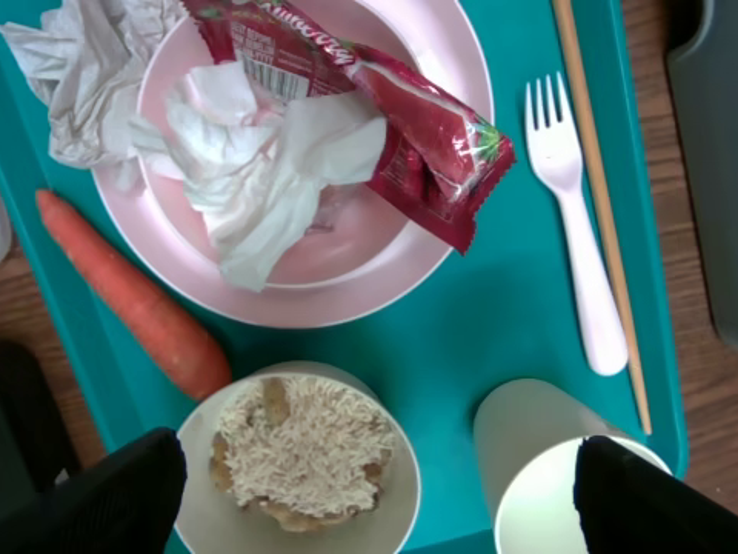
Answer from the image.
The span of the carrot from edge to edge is 0.8 inches.
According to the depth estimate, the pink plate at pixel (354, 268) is 8.4 inches from the camera.
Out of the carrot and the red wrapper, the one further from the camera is the carrot.
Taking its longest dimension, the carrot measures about 4.9 inches.
